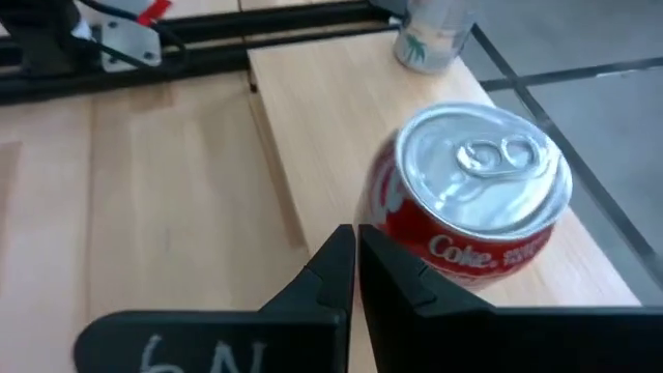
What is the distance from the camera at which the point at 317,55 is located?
0.310m

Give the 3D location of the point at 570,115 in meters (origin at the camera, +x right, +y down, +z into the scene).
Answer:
(1.128, -0.323, 1.566)

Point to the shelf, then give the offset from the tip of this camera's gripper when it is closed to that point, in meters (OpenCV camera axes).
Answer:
[312, 114], offset (-0.025, -0.075, 0.166)

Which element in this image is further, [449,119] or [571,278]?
[571,278]

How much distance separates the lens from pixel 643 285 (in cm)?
115.8

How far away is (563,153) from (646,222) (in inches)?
15.27

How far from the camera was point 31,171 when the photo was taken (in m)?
0.274

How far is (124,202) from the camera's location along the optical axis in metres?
0.268

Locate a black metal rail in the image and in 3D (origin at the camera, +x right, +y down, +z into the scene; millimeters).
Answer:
[215, 59], at (-113, -124, 334)

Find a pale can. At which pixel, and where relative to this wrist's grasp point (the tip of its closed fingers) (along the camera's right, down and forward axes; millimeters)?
[433,37], offset (73, -137, 163)

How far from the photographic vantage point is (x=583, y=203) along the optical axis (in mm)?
1314

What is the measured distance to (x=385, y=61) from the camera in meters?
0.314

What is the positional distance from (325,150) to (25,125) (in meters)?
0.271

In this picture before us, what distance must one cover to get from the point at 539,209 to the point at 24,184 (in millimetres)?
350

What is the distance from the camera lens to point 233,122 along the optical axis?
0.319 metres

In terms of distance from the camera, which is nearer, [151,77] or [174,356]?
[174,356]

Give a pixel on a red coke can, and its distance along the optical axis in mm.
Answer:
[471, 202], 99 mm

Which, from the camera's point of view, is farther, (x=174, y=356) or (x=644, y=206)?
(x=644, y=206)

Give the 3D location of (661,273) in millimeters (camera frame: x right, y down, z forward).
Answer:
(1180, 316, 1190)

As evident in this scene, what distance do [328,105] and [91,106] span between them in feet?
0.739

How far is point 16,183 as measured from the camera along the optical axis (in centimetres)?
26.7
